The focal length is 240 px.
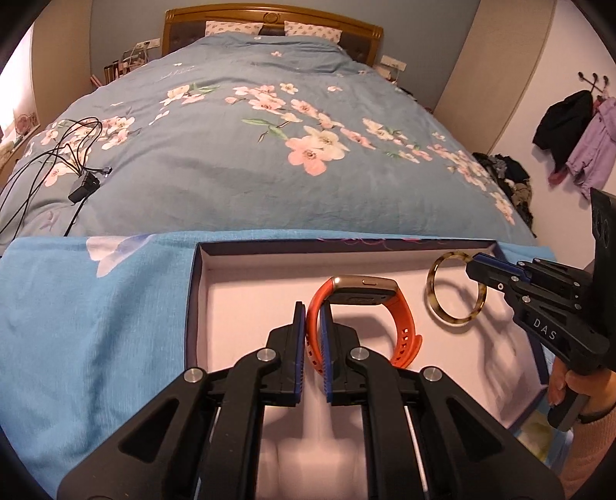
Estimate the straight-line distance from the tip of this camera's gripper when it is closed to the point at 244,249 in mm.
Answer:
56

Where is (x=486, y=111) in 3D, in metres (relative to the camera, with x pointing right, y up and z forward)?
(1.459, 1.136, 1.310)

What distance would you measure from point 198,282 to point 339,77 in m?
1.239

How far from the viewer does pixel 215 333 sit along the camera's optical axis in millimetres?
132

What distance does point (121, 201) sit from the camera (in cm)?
24.3

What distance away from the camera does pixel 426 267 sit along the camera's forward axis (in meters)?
0.198

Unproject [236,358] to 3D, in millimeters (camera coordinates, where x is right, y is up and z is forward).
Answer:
(-44, -66, 125)

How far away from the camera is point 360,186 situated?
359 millimetres

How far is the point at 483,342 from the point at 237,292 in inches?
8.58

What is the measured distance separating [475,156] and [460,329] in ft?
5.569

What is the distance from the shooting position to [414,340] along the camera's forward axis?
0.123 m

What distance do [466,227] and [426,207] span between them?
0.119 meters

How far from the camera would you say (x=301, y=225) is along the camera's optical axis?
319mm

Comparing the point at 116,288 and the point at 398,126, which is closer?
the point at 116,288

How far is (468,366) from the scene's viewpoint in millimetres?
148

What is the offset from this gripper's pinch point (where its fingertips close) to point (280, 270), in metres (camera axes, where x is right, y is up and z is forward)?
(-0.021, 0.019, 0.033)

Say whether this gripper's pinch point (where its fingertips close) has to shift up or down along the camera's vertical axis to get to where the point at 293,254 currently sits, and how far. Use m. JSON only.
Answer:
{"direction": "up", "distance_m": 0.030}

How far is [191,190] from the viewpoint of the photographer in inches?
11.06

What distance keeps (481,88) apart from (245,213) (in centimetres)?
227.0

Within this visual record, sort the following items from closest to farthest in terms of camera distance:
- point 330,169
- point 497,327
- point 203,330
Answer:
point 203,330 < point 497,327 < point 330,169

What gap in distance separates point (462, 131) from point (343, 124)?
1.812 meters

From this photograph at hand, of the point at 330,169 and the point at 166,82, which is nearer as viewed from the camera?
the point at 330,169

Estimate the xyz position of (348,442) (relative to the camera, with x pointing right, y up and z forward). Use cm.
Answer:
(2.2, -11.7, 10.6)

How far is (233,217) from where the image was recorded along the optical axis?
11.49 inches

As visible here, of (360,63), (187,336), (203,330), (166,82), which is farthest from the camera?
(360,63)

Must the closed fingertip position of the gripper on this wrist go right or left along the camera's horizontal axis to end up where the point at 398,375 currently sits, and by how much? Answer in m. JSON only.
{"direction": "right", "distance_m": 0.028}

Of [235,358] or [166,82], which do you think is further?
[166,82]
